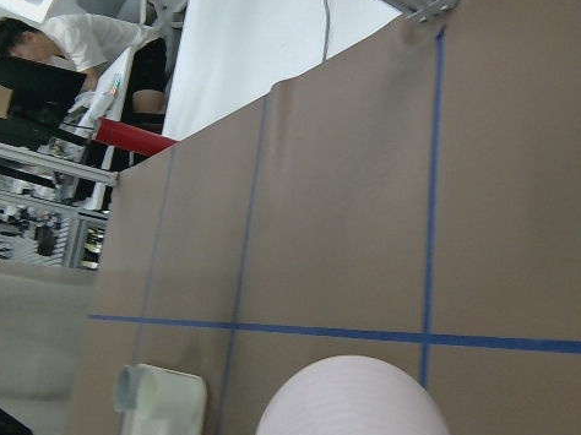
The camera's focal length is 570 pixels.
Question: Please report the distance between the lens and the cup near (346, 431). Report lengths in metres.
Answer: 0.145

Question: Which of pixel (558, 288) and pixel (427, 190) is the camera farther from?
Answer: pixel (427, 190)

Question: How far back from the lens is pixel (484, 92), in metres?
Answer: 0.553

Question: depth check: pixel (390, 240) beyond pixel (573, 83)?
Answer: yes

Question: From this vantage point, how far off is pixel (329, 132), in metres?
Answer: 0.695

Question: Checking: how far is pixel (386, 309) from my camera right now, in metres?
Answer: 0.564

